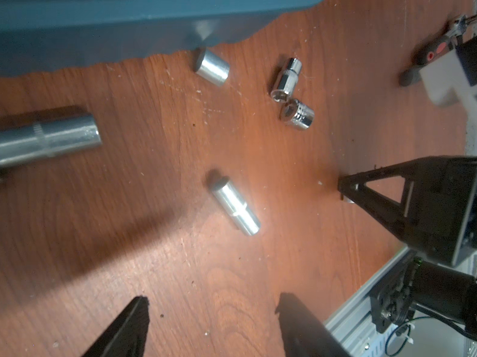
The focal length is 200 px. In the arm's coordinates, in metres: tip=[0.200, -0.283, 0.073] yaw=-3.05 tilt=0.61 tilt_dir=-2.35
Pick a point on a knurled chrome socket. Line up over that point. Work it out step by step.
Knurled chrome socket: pixel (287, 78)
Spot straight below the gripper: (177, 249)
Error right in the image ≈ 0.088 m
Error up in the image ≈ 0.123 m
Image right, in the arm's axes = (cos(yaw), sin(yaw)) = (cos(-3.05), sin(-3.05)) = (-0.996, -0.091)
Image up, in the arm's axes = (-sin(yaw), cos(yaw)) = (0.091, -0.996)
Move = error right × image right + error up × image up = 0.088 × (-0.996, -0.091) + 0.123 × (0.091, -0.996) = (-0.076, -0.131) m
New position = tip + move = (0.200, -0.283) + (-0.076, -0.131) = (0.124, -0.414) m
Length of the move = √((-0.076)² + (-0.131)²) = 0.151 m
Already lined up (within 0.02 m)? 0.151 ≥ 0.02, so no
